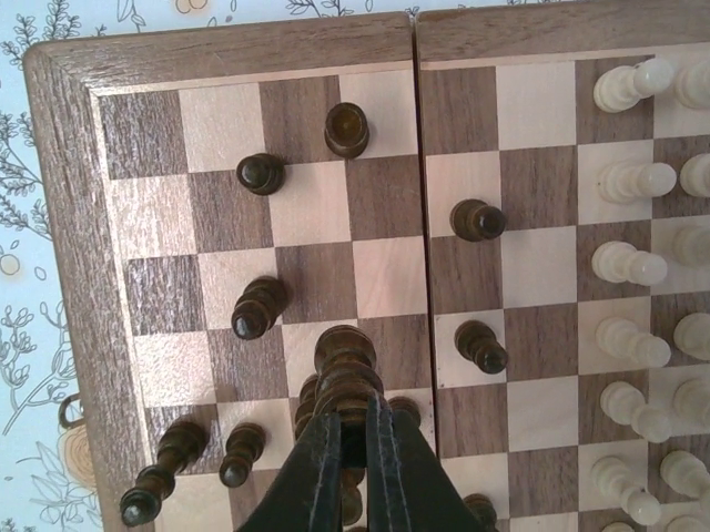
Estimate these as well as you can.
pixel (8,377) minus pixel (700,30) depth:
0.04 m.
